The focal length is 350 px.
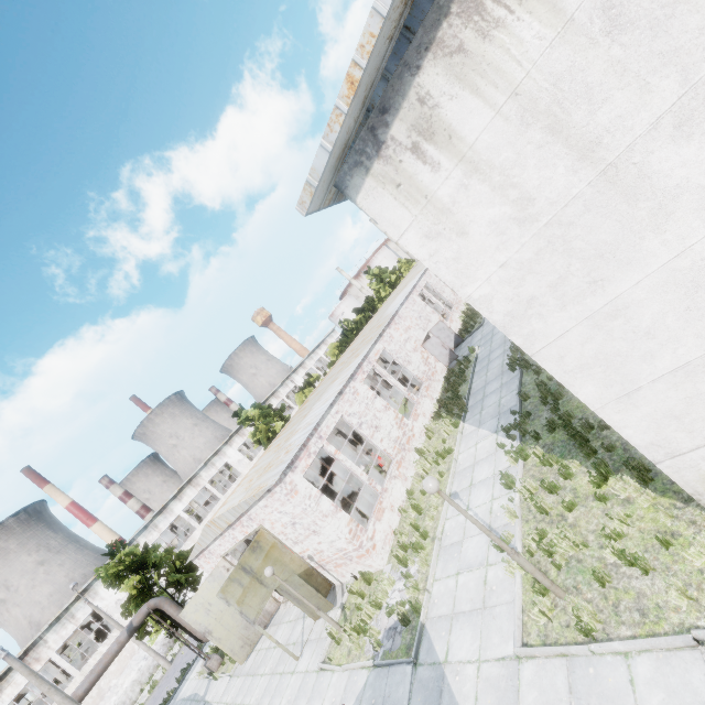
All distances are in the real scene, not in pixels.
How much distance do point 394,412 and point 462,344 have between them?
922cm

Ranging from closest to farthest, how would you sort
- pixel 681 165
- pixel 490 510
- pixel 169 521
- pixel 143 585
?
1. pixel 681 165
2. pixel 490 510
3. pixel 143 585
4. pixel 169 521

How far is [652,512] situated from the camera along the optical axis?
645cm

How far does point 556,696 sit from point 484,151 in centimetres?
836

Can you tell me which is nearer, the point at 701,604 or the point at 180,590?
the point at 701,604

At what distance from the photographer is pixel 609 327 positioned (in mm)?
4895

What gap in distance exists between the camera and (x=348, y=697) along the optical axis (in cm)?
956

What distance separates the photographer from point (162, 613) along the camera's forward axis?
67.0 ft

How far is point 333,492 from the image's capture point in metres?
24.6

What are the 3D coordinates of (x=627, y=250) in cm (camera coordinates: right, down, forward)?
(342, -127, 439)

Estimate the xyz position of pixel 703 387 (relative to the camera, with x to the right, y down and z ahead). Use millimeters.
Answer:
(4794, 474, 4816)

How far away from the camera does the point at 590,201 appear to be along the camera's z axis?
4285mm

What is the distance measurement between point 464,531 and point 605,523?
4.49 meters

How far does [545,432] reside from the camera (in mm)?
10242

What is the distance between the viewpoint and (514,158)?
4.36 m

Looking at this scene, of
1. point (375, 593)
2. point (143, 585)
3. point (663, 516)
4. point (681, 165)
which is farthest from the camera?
point (143, 585)

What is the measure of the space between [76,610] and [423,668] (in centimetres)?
3811

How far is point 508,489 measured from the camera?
997cm

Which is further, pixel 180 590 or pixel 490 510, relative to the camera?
pixel 180 590

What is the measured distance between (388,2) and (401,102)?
1011 mm

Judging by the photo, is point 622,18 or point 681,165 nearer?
point 622,18

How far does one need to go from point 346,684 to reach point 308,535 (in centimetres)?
451

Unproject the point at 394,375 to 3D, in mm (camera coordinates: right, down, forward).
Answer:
(4391, 2338, 36500)
